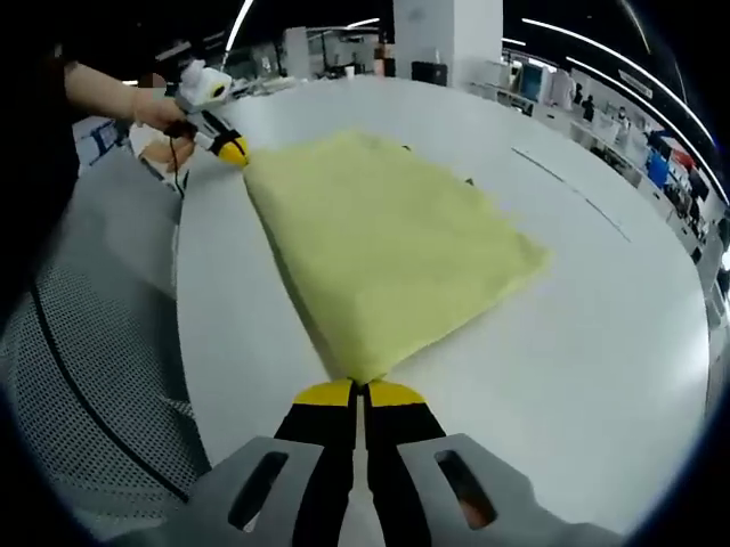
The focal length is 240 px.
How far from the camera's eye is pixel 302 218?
21.4 centimetres

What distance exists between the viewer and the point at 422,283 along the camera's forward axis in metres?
0.152

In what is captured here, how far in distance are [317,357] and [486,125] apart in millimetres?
624

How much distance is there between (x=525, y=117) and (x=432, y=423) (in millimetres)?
1046

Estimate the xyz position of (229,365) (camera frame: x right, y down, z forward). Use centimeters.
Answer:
(-8.8, 6.1, 13.8)

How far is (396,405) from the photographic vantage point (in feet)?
0.272

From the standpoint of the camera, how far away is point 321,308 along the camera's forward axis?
14.5 cm

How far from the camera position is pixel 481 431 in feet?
0.344

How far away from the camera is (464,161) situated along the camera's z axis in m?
0.309

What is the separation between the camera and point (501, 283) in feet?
0.531

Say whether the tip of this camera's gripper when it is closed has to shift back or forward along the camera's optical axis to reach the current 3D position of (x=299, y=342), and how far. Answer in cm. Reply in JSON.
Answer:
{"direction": "forward", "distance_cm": 2.1}

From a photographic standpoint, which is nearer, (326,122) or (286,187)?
(286,187)

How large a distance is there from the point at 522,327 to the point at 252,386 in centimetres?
18.9

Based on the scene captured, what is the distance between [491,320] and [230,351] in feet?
0.598

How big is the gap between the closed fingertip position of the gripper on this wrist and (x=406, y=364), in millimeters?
18

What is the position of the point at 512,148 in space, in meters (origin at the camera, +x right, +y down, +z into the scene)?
(0.303, -0.252, 0.363)

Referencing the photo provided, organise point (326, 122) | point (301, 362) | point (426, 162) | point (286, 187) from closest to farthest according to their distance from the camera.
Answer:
point (301, 362), point (286, 187), point (426, 162), point (326, 122)

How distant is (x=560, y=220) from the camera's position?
223 mm

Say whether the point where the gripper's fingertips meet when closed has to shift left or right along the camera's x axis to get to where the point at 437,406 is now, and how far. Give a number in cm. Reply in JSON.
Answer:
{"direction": "right", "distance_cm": 3.3}

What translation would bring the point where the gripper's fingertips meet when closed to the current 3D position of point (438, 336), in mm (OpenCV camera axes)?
(33, -21, 0)

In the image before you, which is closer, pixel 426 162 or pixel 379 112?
pixel 426 162

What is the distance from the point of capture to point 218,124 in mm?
278

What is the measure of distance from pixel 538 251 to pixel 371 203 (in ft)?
0.563

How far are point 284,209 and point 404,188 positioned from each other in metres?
0.125

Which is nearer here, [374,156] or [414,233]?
[414,233]

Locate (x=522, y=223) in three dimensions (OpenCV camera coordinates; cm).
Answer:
(17.7, -5.6, 21.7)

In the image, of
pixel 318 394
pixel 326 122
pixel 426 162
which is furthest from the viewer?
pixel 326 122
